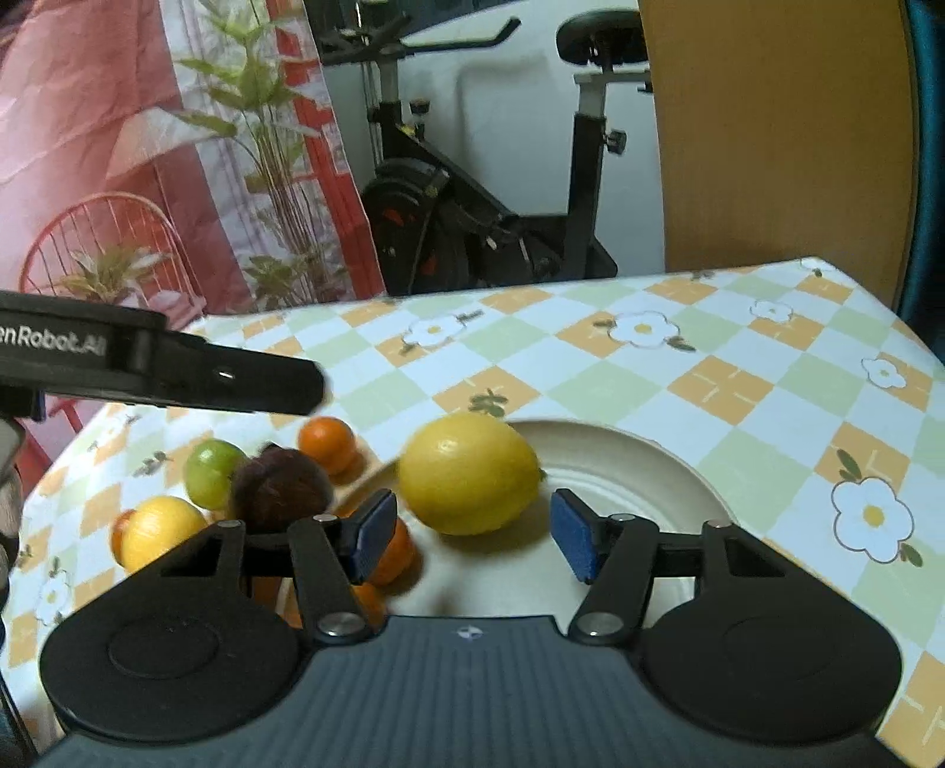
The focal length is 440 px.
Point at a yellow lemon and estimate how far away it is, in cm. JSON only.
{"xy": [469, 472], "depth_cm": 18.0}
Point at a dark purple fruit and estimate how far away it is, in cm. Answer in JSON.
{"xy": [277, 487], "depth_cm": 19.3}
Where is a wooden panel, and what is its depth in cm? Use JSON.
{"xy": [779, 136], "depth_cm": 32.3}
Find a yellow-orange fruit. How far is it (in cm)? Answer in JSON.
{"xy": [157, 529], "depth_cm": 18.4}
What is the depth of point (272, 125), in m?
0.86
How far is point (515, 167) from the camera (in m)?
1.20
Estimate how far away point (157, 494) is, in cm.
28.5
